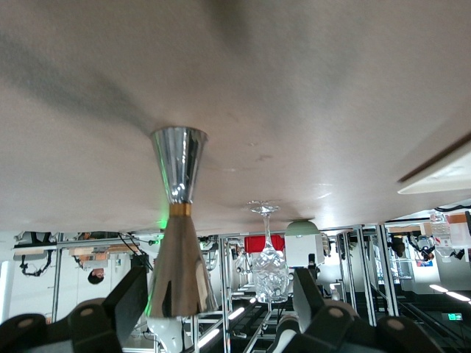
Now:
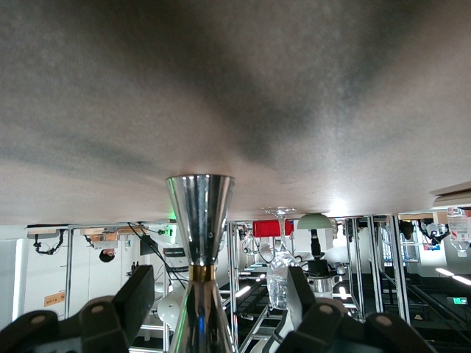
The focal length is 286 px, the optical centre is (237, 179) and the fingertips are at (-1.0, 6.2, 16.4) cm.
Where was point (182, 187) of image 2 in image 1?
[163, 136]
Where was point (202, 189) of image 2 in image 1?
[180, 138]
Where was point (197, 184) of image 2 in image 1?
[176, 134]
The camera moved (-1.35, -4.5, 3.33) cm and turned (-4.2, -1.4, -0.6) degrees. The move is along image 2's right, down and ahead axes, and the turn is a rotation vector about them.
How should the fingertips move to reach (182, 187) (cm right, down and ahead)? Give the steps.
In image 1: (163, 136)
Lens distortion: small
Without the rotation = (163, 136) rotated by (4.2, 1.4, 0.6) degrees = (170, 114)
Shift in y = 114 - 187 = -73 px
Pixels from centre = 114 - 179 = -65 px
Depth = (focal length × move down - pixels from centre × move ahead) / shift = (286 × (-4.5) - (-65) × 3.33) / (-73) = (-1287 - (-216.45)) / (-73) = -1070.55 / (-73) = 14.7 cm
Right of the camera = (x - centre x) × depth / focal length = (182 - 237) × 14.7 / 286 = -2.8 cm
Down from the camera = (y - centre y) × depth / focal length = (187 - 179) × 14.7 / 286 = 0.4 cm
Offset = (right, down, depth) - fingertips = (-2.8, 0.4, 14.7) - (-1.0, 6.2, 16.4) = (-1.8, -5.8, -1.7) cm
Between the fingers? no
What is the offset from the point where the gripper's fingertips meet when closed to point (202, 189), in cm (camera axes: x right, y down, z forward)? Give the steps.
In image 1: (180, 138)
Lens distortion: small
Without the rotation = (180, 138) rotated by (4.2, 1.4, 0.6) degrees = (187, 116)
Shift in y = 116 - 189 = -73 px
Pixels from centre = 116 - 179 = -63 px
Depth = (focal length × move down - pixels from centre × move ahead) / shift = (286 × (-4.5) - (-63) × 3.33) / (-73) = (-1287 - (-209.79)) / (-73) = -1077.21 / (-73) = 14.8 cm
Right of the camera = (x - centre x) × depth / focal length = (202 - 237) × 14.8 / 286 = -1.8 cm
Down from the camera = (y - centre y) × depth / focal length = (189 - 179) × 14.8 / 286 = 0.5 cm
Offset = (right, down, depth) - fingertips = (-1.8, 0.5, 14.8) - (-1.0, 6.2, 16.4) = (-0.8, -5.7, -1.6) cm
Between the fingers? no
